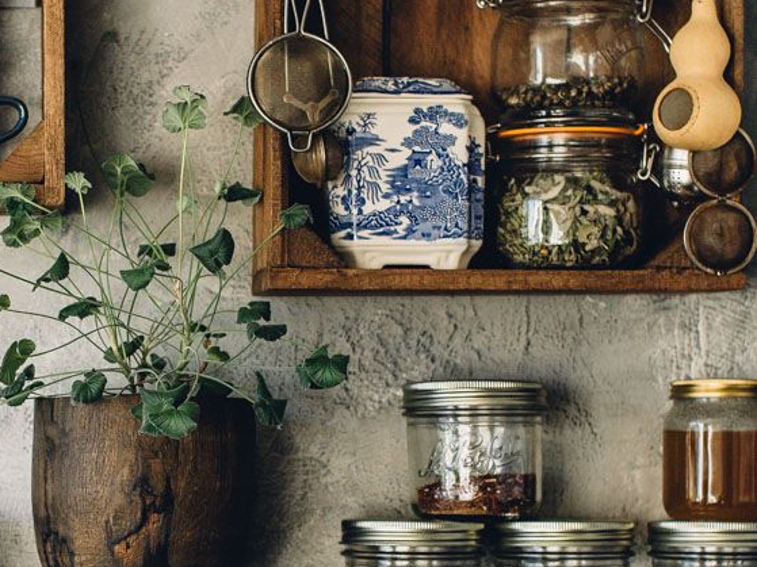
point (369, 418) camera range:
6.3 feet
depth reading for the blue and white porcelain jar at (408, 176):
5.9 feet
point-to-point distance point (87, 264)–the blue and white porcelain jar at (408, 176):
0.8 feet
point (87, 264) distance to camera:
6.3 feet
estimated depth of point (699, 102):
5.8 feet
